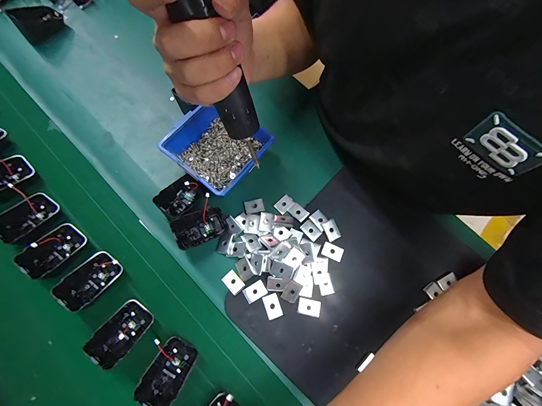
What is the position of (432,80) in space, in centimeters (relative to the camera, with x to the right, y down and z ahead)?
(12.6, -9.6, 19.9)

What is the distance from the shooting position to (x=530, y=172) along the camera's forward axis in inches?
6.93

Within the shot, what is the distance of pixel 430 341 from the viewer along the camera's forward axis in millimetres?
230

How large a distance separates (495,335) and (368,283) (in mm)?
149

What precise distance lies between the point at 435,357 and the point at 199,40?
1.024 ft

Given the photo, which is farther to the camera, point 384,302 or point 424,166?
point 384,302

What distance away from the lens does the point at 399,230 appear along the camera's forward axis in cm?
36.3

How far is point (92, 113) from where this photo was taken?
1.319 ft

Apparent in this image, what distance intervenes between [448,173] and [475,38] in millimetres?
111

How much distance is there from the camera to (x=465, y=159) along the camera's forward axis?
0.21 meters

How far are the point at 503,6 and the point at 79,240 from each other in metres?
0.47

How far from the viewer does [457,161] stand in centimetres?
21.6

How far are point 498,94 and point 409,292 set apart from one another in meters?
0.28

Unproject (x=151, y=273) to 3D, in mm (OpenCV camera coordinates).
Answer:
(-173, 103, 370)

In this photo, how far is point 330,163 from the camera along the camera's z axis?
15.83 inches

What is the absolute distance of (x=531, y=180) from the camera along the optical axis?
0.584 feet

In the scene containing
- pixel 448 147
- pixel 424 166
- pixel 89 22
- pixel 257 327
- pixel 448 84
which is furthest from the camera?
pixel 89 22

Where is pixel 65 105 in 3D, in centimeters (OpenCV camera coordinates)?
(-32.4, -15.5, 40.3)

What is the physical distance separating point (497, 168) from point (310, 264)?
8.72 inches

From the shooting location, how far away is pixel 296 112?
0.42 m

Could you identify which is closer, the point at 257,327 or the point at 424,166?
the point at 424,166

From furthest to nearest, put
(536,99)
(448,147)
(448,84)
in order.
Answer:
(448,147) > (448,84) > (536,99)
